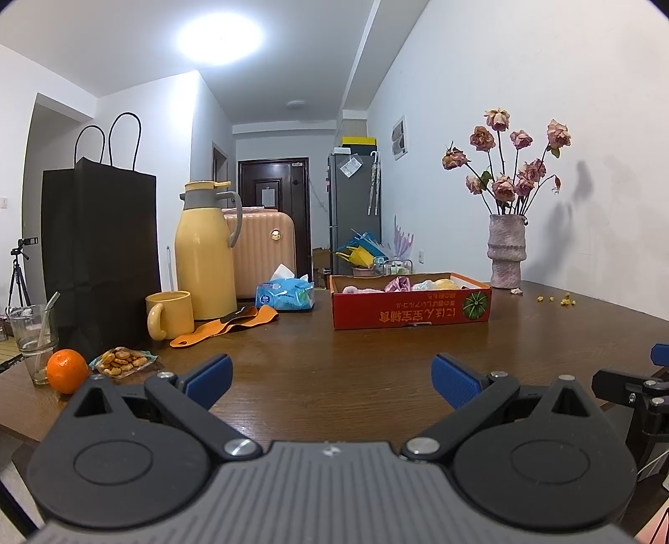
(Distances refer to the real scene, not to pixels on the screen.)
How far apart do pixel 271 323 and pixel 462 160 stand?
25.03 inches

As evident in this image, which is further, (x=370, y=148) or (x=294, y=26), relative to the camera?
(x=370, y=148)

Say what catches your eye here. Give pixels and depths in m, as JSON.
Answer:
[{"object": "red cardboard box", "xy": [410, 307], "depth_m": 0.576}, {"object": "wooden table", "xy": [335, 347], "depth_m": 0.496}]

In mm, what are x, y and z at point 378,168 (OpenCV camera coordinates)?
(498, -1223, 3309)

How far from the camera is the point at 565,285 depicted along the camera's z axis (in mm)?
849

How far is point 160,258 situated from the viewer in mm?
2756

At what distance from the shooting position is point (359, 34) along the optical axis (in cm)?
217.2

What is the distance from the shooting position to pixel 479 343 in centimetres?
47.6

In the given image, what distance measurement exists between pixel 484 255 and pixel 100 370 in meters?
1.529

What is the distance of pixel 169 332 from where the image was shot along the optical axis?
51.4 cm

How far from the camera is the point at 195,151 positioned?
2819 millimetres

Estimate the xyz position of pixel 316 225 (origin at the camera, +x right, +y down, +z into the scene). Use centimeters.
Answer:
(-27.9, -86.8, 503.6)

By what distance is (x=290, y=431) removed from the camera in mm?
274

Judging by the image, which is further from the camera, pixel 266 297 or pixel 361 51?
pixel 361 51

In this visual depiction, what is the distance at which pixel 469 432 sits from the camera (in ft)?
0.206

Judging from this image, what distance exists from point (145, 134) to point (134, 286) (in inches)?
118.40

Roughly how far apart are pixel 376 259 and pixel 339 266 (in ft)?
2.389

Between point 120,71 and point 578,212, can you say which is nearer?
point 578,212
